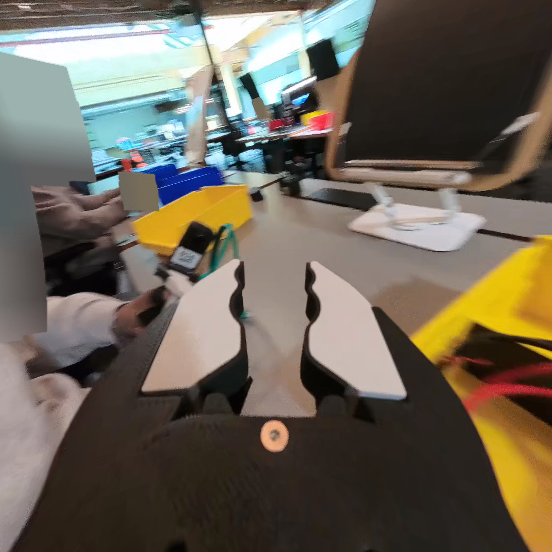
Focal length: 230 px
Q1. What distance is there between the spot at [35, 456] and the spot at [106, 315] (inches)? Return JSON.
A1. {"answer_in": 8}

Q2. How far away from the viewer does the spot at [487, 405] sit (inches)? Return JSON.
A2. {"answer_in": 9}

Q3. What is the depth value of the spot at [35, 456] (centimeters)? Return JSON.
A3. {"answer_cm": 20}

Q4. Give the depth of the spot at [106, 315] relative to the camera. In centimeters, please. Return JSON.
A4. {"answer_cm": 37}

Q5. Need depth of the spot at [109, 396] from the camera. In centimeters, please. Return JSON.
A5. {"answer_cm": 6}

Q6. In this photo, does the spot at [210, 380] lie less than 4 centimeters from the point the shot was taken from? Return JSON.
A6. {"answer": false}

